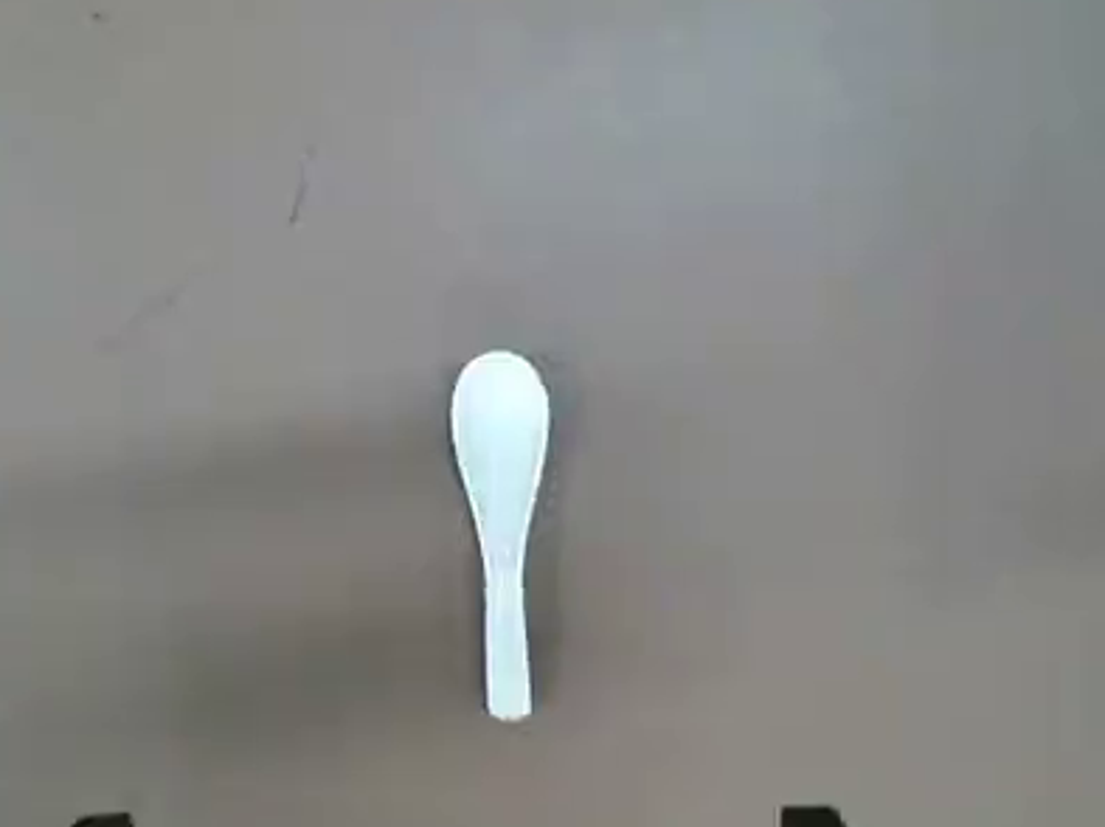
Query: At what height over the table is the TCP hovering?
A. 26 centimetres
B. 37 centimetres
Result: A
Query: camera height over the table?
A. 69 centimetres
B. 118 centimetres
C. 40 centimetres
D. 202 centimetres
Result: C
